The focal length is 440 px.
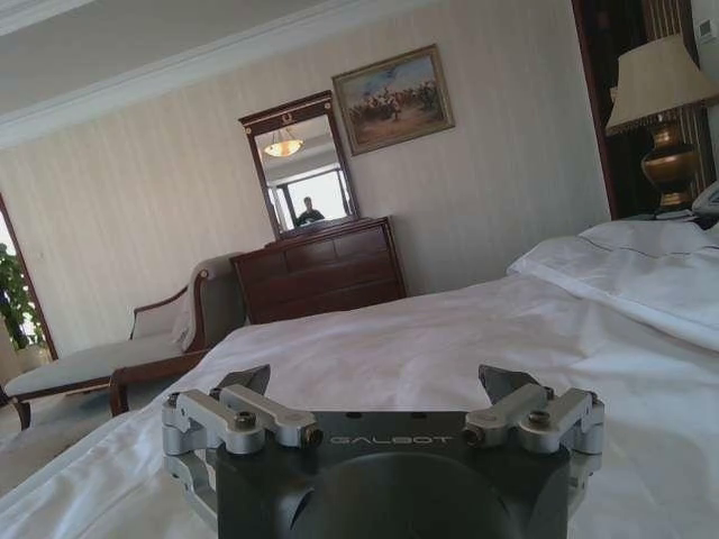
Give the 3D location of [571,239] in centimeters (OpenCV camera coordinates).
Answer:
(69.3, -10.6, 139.8)

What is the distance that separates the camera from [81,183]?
3.724 metres

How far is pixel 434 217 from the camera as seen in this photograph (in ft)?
11.022

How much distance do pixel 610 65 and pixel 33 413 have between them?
5.136m

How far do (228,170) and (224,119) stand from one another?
1.292 ft

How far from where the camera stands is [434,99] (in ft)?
10.567

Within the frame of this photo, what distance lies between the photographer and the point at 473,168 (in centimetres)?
326.5

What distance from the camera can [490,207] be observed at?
328.8 cm

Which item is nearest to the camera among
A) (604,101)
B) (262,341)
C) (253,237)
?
(262,341)

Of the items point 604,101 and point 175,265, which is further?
point 175,265

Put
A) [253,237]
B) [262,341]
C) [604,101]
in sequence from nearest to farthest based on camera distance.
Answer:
[262,341]
[604,101]
[253,237]

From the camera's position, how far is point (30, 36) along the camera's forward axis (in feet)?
8.706

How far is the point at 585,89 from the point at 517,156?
2.099 ft

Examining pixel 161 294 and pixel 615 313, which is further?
pixel 161 294

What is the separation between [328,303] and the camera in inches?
120.72

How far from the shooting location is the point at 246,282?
3.137 m

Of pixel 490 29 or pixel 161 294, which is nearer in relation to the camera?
pixel 490 29

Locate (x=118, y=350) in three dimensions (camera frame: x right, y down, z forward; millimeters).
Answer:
(-1830, 607, 3391)

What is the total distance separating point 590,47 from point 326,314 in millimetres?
2728

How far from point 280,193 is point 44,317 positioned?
8.260ft

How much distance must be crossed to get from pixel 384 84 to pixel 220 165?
4.700 feet

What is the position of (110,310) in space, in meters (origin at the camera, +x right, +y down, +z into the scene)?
(-2.157, 0.334, 3.869)

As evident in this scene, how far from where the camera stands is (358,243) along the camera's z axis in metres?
2.983
